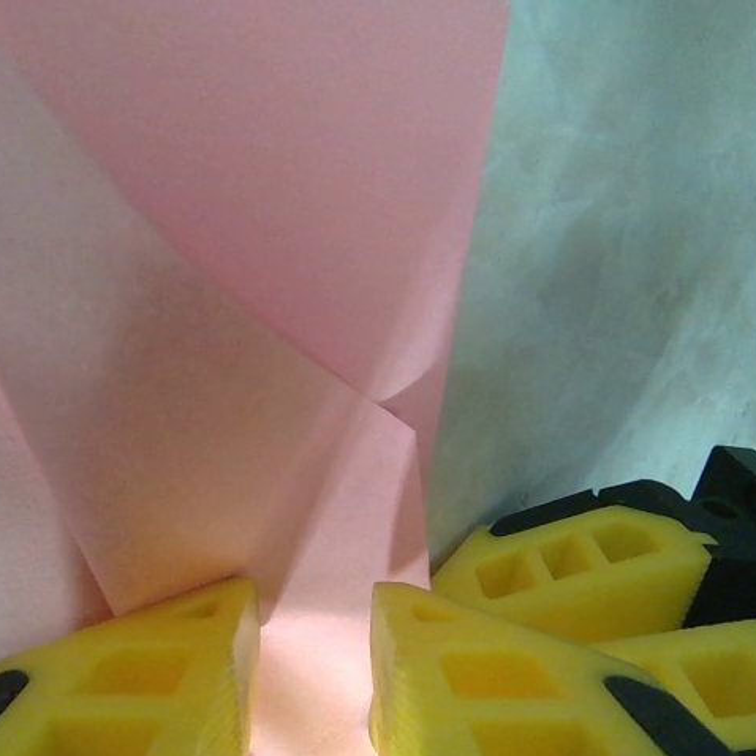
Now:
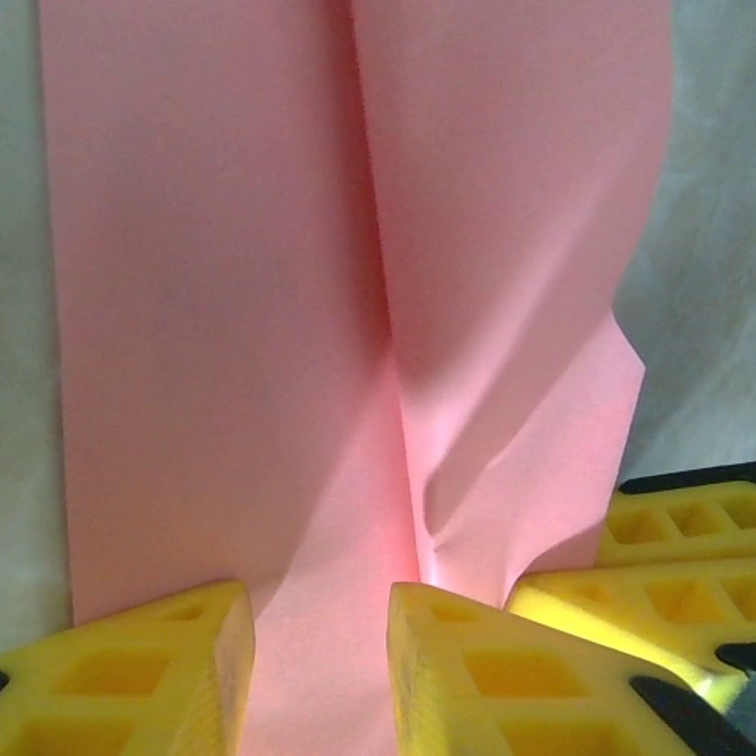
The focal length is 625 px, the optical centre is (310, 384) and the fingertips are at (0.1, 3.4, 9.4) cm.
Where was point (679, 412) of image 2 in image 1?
[607, 444]
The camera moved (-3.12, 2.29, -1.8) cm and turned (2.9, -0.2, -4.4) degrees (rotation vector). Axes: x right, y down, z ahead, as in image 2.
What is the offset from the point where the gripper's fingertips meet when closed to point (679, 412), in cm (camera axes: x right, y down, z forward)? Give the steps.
In image 1: (607, 444)
Lens distortion: small
Corrected for the turn = (607, 444) rotated by (-2.9, 0.2, 4.4) degrees = (605, 499)
Shift in y = 499 − 412 = 87 px
Pixels from centre = 499 − 384 = 115 px
Depth = (focal length × move down − pixels from centre × move ahead) ÷ shift = (625 × 2.29 − 115 × (-1.8)) ÷ 87 = (1431.25 − (-207)) ÷ 87 = 1638.25 ÷ 87 = 18.8 cm
Right of the camera = (x − centre x) × depth ÷ focal length = (679 − 310) × 18.8 ÷ 625 = 11.1 cm
Down from the camera = (y − centre y) × depth ÷ focal length = (412 − 384) × 18.8 ÷ 625 = 0.8 cm
From the fingertips = (right, down, depth) − fingertips = (11.1, 0.8, 18.8) − (0.1, 3.4, 9.4) = (11.0, -2.6, 9.4) cm
Would closing now pinch that exact spot? no
